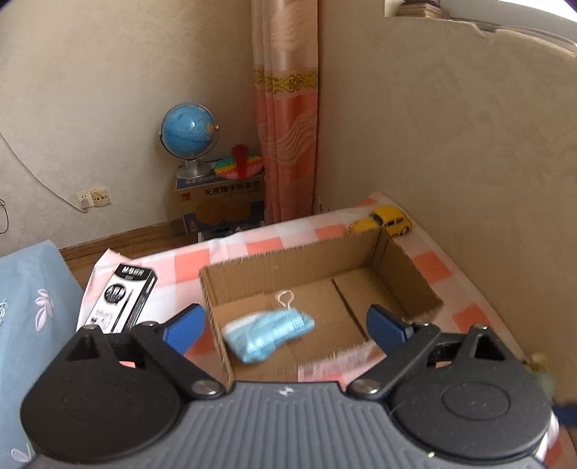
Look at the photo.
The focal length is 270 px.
> I'd like the distance from the camera to the point at (191, 266). A rough figure will do.
Approximately 15 inches.
> Please estimate how far the point at (420, 132) lies from the point at (218, 375). A rough figure will do.
Approximately 18 inches.
> I need to know if the point at (246, 19) is closer than 10 inches to the camera. (yes/no)
No.
> Range to the point at (379, 26)? A rough figure will do.
Approximately 15 inches.
> What's the z-distance of the point at (218, 375) from the camera? A rough figure will do.
Approximately 10 inches.
